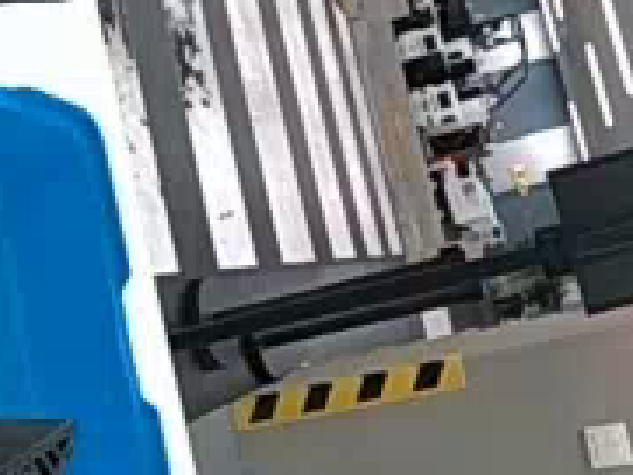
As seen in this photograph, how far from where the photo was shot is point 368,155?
19.937ft

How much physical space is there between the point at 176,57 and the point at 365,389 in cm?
139.4

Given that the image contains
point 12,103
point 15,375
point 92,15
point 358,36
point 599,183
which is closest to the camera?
point 12,103

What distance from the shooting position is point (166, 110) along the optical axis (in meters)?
2.636

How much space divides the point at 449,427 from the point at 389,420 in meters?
0.189

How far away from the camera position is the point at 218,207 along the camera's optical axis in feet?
9.440

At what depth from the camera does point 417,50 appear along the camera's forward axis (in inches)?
169.86

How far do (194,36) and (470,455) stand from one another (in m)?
1.888

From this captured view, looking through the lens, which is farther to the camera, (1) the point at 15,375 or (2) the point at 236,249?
(2) the point at 236,249

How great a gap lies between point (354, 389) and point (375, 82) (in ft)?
16.016

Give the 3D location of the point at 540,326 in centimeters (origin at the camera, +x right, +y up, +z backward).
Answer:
(80.0, -31.7, -269.6)

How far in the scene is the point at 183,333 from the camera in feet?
5.947

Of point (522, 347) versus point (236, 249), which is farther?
point (236, 249)

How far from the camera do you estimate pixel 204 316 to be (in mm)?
2554

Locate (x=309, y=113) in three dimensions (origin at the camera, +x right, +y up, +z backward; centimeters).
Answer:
(-3.9, 75.0, -455.2)

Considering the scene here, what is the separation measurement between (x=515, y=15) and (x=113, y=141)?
247.76 inches

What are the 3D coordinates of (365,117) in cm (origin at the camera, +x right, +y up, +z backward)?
(41.4, 101.7, -633.8)

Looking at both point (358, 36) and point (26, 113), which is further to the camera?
point (358, 36)

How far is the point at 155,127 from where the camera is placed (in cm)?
253.0

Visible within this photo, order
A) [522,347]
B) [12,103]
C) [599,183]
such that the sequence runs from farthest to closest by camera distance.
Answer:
1. [522,347]
2. [599,183]
3. [12,103]

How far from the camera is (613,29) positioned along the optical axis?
6657mm

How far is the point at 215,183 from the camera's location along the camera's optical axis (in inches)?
114.35

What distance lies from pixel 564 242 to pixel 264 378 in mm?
1608
